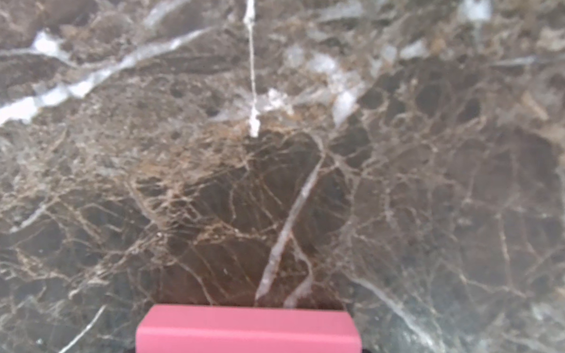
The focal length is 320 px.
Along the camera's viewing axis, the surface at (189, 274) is 96 millimetres out.
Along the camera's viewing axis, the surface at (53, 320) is 94 millimetres out.
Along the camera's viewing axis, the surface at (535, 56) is 101 millimetres out.
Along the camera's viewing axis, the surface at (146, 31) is 92 millimetres out.
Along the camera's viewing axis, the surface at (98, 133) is 92 millimetres out.
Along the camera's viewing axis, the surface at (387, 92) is 98 millimetres out.
